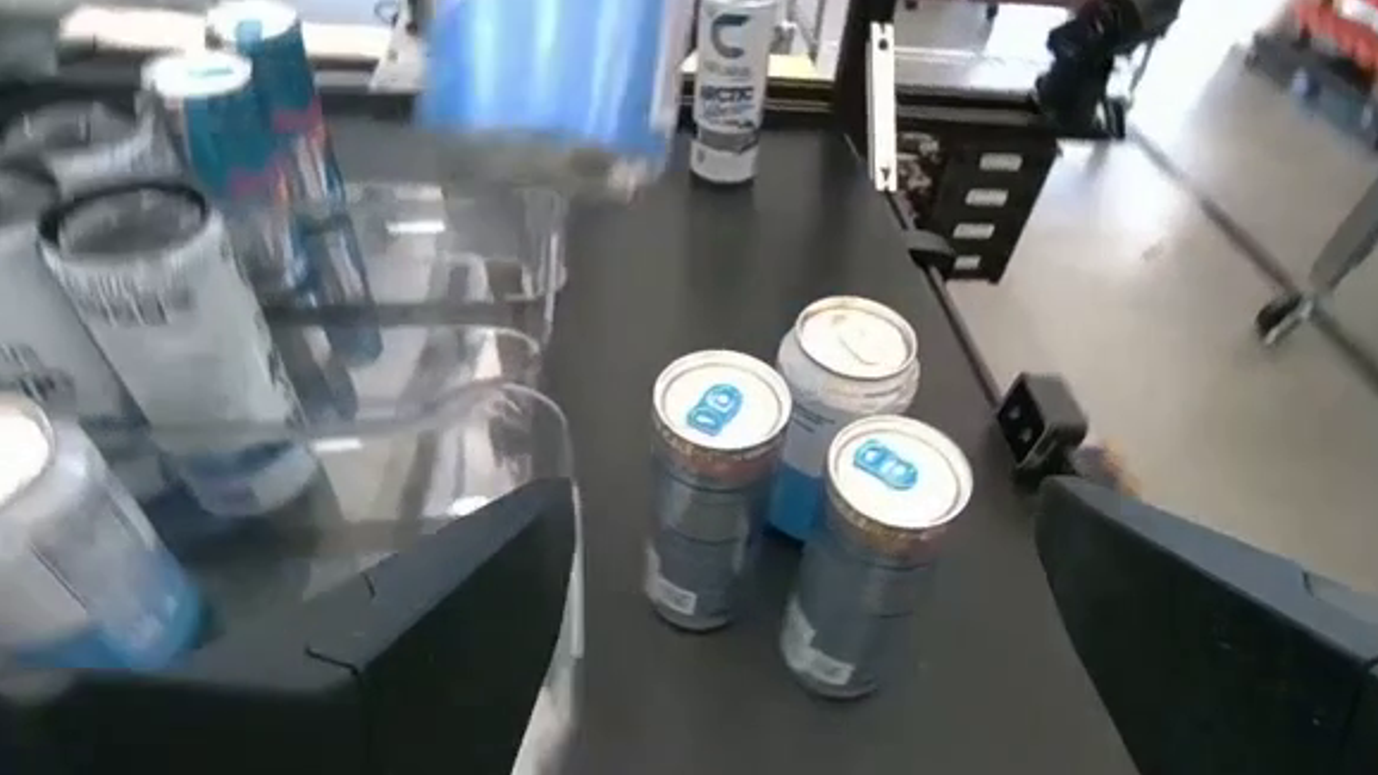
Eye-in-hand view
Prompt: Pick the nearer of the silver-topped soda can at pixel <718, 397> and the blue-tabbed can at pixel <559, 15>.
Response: The blue-tabbed can.

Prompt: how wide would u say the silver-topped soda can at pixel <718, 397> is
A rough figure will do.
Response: Around 5 cm.

